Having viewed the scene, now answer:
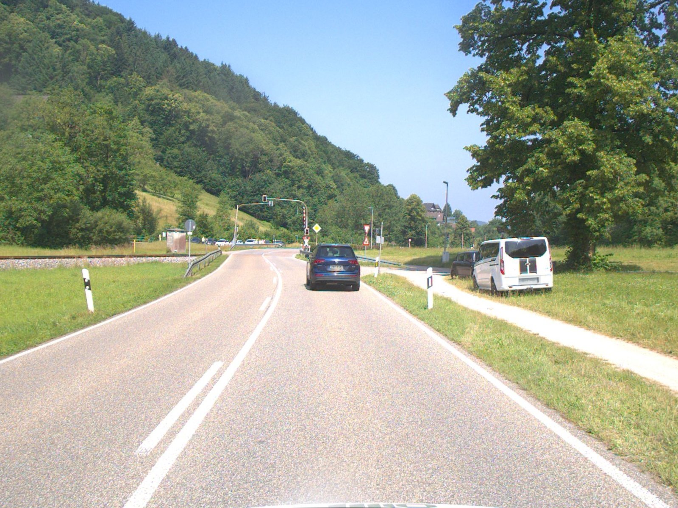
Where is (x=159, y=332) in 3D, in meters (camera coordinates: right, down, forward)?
(-3.33, 1.39, 12.76)

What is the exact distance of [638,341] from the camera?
475 inches

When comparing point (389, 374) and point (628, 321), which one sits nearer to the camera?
point (389, 374)

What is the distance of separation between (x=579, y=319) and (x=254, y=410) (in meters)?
10.5

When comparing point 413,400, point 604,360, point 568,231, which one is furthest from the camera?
point 568,231

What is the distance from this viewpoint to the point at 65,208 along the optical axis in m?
79.1

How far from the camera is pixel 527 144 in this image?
37058 mm

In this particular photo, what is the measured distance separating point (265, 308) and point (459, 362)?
29.5ft

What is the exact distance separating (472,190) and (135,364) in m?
30.1

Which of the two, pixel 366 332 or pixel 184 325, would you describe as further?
pixel 184 325

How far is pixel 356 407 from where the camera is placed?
678 cm

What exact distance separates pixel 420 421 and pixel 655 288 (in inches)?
689

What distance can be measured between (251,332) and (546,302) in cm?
906

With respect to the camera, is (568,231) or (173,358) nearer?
(173,358)

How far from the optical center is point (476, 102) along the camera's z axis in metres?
39.1

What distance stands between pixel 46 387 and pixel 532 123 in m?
31.0

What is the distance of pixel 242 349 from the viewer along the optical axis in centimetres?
1055

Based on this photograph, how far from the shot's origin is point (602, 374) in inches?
333

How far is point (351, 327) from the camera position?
1370cm

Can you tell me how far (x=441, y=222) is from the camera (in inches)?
2080

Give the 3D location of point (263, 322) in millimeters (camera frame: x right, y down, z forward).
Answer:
(-1600, 1383, 14523)

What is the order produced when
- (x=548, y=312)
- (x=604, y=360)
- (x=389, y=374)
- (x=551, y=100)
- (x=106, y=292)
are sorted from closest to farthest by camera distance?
(x=389, y=374)
(x=604, y=360)
(x=548, y=312)
(x=106, y=292)
(x=551, y=100)

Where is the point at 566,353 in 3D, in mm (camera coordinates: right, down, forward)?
(3326, 1387, 9976)
